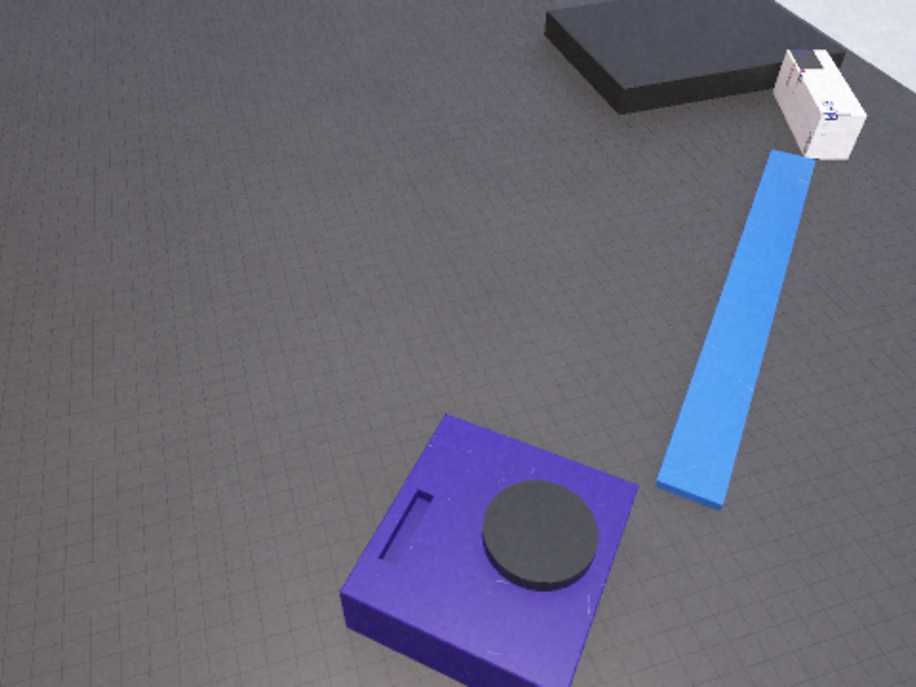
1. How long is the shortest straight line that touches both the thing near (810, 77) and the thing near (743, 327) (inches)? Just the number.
0.2
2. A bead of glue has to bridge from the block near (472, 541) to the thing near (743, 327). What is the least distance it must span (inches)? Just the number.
0.9
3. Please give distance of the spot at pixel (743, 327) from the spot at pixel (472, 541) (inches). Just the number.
7.7
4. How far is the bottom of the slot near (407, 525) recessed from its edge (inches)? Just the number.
0.2
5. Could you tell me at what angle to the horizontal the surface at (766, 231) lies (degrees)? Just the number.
0
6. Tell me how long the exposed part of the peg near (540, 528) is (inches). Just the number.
0.3
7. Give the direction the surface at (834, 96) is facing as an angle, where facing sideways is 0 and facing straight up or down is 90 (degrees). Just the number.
90
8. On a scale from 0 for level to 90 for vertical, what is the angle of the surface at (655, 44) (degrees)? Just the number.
0
